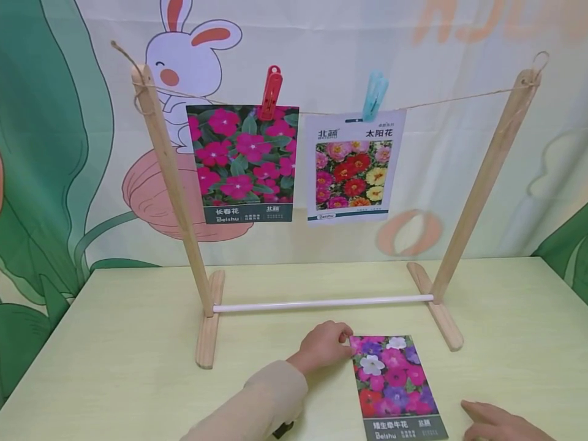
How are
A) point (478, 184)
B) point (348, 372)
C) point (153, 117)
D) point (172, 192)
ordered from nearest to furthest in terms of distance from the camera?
point (153, 117)
point (172, 192)
point (478, 184)
point (348, 372)

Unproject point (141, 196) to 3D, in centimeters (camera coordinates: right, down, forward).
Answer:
(-26.1, -4.6, 58.0)

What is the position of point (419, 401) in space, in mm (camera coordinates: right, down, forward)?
(187, 300, 480)

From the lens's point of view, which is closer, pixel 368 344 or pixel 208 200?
pixel 208 200

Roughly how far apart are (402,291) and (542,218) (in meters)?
0.348

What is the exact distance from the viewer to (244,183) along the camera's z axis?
398 millimetres

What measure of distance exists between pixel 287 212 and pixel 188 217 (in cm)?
13.0

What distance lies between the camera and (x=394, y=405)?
47.6cm

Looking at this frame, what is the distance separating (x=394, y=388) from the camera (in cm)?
49.5

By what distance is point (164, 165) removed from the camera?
1.232ft

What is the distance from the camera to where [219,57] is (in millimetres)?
439

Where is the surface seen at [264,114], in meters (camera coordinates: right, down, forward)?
(-0.030, -0.121, 0.336)

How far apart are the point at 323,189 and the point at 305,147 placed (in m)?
0.067

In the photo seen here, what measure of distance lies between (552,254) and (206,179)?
77.4 cm

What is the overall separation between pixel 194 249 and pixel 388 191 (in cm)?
28.7

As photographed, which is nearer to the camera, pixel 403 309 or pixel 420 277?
pixel 403 309

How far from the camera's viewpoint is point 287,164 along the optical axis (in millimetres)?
388

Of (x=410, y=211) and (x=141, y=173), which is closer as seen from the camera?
(x=141, y=173)

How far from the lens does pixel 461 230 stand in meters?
0.505

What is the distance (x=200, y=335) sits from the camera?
564mm

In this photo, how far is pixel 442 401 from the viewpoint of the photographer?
0.479 meters

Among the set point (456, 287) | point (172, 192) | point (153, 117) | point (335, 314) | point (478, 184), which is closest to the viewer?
point (153, 117)

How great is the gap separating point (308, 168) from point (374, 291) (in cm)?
37.8
